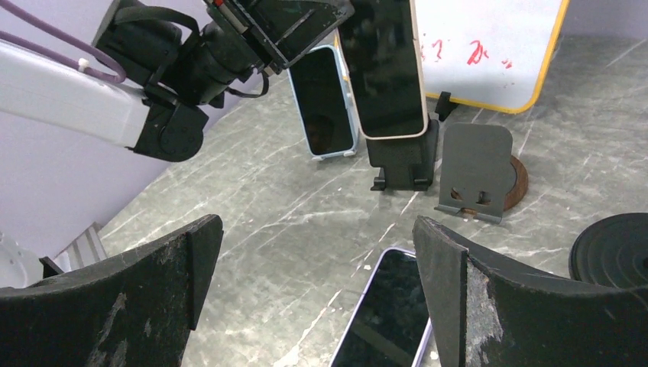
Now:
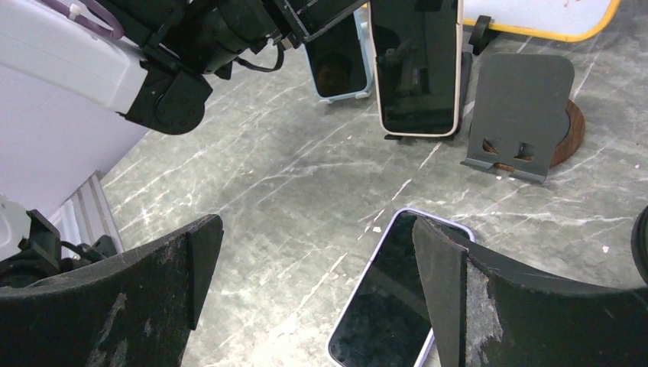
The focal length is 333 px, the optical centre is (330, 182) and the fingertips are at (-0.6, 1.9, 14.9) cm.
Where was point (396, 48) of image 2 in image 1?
[375, 114]
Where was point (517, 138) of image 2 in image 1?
[477, 187]
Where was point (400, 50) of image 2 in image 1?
[378, 116]
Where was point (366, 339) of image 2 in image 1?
[362, 362]
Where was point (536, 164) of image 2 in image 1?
[493, 207]
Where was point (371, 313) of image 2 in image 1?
[367, 339]
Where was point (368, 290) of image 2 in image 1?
[363, 320]
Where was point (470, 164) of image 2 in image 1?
[442, 209]
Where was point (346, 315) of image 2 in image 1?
[344, 343]
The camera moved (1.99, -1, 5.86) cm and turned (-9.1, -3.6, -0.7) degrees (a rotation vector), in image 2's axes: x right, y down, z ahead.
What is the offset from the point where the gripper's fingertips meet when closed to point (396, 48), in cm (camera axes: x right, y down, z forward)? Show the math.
Match in image 1: (375, 114)
Lens distortion: small
Without the rotation = (375, 114) rotated by (9.1, 3.6, 0.7) degrees = (400, 56)
Shift in y = 56 − 48 = 8 px, too small to triangulate
Estimated depth ≈ 29.8 cm
Right of the camera = (x − centre x) × depth / focal length = (396 − 330) × 29.8 / 333 = 5.9 cm
Down from the camera = (y − centre y) × depth / focal length = (48 − 182) × 29.8 / 333 = -12.0 cm
From the fingertips = (right, down, depth) − fingertips = (5.9, -12.0, 29.8) − (-0.6, 1.9, 14.9) = (6.5, -13.9, 14.9) cm
Is that point where the fingertips would close? no
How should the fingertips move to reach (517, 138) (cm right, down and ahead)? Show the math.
Match in image 1: (477, 187)
Lens distortion: small, but the parallax is too slight for a reliable depth
Estimated depth ≈ 27.8 cm
Right of the camera ≈ 15.8 cm
Down from the camera ≈ -3.7 cm
From the fingertips = (right, down, depth) − fingertips = (15.8, -3.7, 27.8) − (-0.6, 1.9, 14.9) = (16.4, -5.6, 12.9) cm
Is that point where the fingertips would close? no
